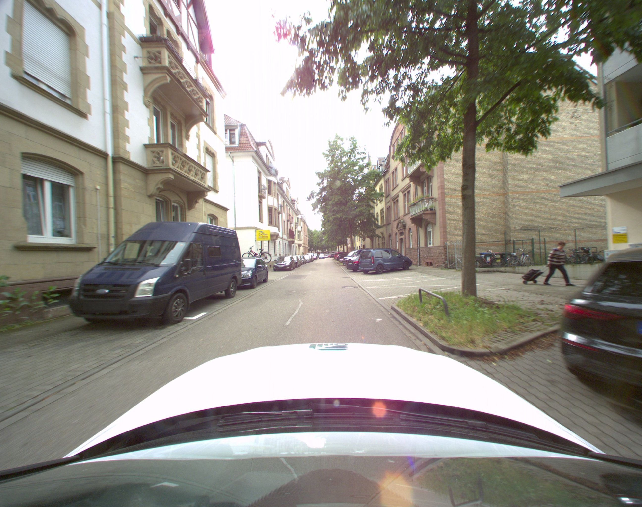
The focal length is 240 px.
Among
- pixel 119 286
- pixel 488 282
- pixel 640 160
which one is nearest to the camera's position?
pixel 119 286

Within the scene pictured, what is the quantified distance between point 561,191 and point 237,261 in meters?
11.8

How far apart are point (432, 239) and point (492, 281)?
977 cm

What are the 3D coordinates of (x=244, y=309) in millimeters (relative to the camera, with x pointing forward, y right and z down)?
(6983, -2344, 1653)

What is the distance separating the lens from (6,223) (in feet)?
16.5

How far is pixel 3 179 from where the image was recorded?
4980 millimetres

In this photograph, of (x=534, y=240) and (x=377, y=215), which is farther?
(x=377, y=215)

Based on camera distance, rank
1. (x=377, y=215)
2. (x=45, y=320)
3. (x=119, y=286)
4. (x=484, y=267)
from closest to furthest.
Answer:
(x=119, y=286), (x=45, y=320), (x=484, y=267), (x=377, y=215)

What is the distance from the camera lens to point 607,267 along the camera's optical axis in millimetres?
2437

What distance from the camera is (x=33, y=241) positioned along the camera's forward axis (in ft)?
18.3

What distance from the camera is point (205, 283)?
6.79 m

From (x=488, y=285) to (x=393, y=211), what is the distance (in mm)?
20151

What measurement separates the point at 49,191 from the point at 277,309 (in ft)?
21.2

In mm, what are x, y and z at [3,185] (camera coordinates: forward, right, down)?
(4991, -6682, -1377)

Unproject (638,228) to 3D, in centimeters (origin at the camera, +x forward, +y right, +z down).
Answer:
(738, 963, -72)

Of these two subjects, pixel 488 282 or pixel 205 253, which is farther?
pixel 488 282

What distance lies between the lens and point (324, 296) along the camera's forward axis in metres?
8.92

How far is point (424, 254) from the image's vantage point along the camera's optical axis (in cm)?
2033

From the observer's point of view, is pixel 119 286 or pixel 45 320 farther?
pixel 45 320

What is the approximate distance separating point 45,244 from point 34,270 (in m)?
0.65

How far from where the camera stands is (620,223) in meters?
7.84

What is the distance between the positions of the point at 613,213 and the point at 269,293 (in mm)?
12395

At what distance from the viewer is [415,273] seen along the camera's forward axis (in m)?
15.7
